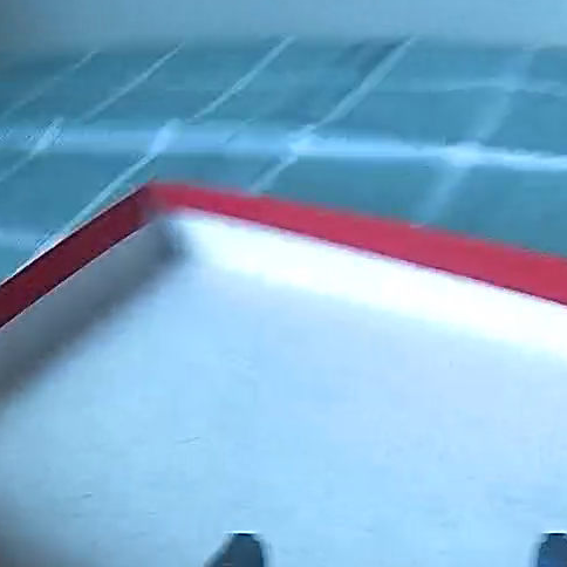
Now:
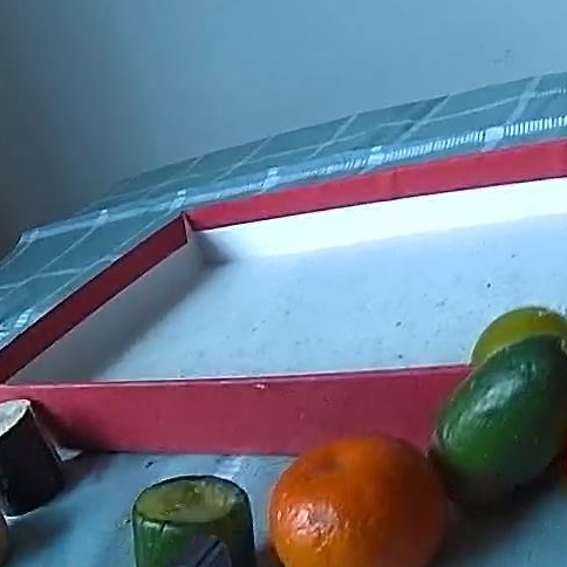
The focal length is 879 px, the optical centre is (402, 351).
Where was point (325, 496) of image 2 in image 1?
out of view
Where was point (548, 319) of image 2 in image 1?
out of view
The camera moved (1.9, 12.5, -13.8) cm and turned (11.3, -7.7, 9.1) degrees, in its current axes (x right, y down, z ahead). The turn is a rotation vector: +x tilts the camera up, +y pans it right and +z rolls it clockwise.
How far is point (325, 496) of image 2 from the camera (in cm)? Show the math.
Match in image 1: out of view, so can't triangulate
Depth ≈ 21.1 cm
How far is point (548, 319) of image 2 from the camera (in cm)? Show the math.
Match in image 1: out of view, so can't triangulate
Depth ≈ 25.5 cm
